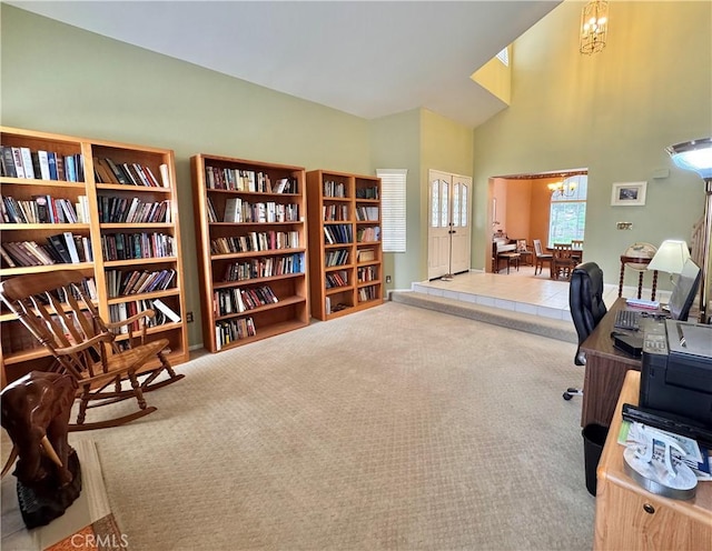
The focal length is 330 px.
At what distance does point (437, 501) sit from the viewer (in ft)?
5.32

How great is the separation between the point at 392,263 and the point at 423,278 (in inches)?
22.8

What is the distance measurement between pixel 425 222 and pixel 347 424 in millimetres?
3955

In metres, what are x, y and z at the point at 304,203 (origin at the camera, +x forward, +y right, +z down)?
(4.09, -0.64, -0.88)

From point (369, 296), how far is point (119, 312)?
3.39 meters

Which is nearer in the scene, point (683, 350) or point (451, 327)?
point (683, 350)

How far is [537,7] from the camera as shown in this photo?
10.5 ft

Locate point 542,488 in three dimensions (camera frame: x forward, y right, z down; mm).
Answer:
(1684, 944, 1079)

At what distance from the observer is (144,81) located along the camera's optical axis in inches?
124

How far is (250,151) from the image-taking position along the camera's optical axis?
3975 mm

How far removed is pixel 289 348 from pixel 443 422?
1.91m

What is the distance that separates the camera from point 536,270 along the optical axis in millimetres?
7699

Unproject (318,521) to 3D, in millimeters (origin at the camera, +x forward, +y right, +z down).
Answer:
(1530, -172, 1135)

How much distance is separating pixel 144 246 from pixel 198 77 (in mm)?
1892

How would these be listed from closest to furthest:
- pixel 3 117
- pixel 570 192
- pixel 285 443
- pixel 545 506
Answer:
pixel 545 506
pixel 285 443
pixel 3 117
pixel 570 192

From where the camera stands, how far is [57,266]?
258 cm

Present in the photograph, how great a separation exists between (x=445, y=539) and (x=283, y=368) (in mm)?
2028

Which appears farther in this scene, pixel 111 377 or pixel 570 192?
pixel 570 192

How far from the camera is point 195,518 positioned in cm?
156

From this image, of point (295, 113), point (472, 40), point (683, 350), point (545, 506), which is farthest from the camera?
point (295, 113)

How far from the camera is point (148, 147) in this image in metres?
2.90

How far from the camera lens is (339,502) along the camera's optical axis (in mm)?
1630

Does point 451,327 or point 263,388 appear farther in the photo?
point 451,327
